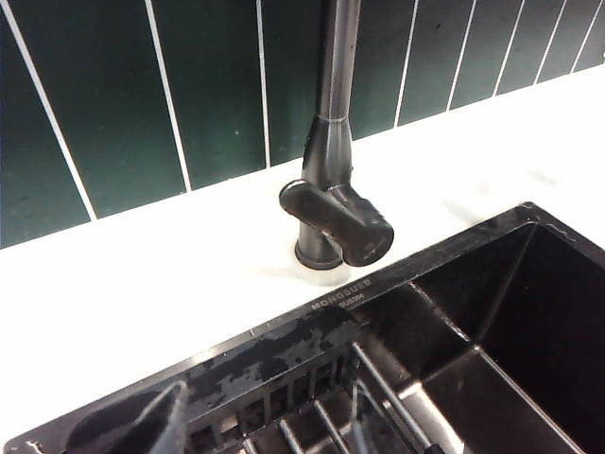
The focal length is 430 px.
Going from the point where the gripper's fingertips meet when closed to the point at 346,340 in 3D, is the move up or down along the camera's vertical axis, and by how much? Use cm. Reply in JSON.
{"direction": "down", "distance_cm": 4.9}

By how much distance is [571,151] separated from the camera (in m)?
0.55

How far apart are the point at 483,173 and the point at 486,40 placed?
146 millimetres

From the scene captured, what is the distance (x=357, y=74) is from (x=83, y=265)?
0.29 metres

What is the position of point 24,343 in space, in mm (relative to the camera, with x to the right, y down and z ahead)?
(-217, 88, 327)

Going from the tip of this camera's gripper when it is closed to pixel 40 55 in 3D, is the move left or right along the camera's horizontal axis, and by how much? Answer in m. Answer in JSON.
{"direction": "left", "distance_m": 0.154}

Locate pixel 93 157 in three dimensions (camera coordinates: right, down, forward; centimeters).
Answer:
(-15.8, -5.1, 31.4)

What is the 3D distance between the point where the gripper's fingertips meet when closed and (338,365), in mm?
266

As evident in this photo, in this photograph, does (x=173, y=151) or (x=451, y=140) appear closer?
(x=173, y=151)

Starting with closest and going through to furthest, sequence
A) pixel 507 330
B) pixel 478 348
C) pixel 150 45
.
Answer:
pixel 150 45 < pixel 507 330 < pixel 478 348

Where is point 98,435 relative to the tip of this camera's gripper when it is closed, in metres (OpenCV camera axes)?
(-0.124, 0.093, 0.176)

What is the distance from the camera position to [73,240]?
13.27 inches

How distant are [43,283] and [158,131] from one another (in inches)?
6.01

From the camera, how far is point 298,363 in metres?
0.31

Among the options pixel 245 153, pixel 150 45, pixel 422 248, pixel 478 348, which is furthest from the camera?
pixel 478 348

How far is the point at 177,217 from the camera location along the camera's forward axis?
372 mm

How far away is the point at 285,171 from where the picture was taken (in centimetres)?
41.5

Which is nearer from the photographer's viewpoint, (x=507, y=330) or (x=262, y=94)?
(x=262, y=94)

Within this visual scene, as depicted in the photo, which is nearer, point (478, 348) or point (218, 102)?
point (218, 102)

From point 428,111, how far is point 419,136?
3.1cm

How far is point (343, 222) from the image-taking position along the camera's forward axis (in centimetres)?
27.7

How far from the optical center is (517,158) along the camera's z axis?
53.4 cm

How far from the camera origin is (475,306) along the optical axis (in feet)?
1.62

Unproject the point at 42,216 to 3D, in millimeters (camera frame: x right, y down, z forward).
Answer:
(-199, -9, 320)

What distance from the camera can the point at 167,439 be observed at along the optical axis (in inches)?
3.27

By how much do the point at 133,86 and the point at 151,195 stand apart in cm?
9.3

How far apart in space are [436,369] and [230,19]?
44.9cm
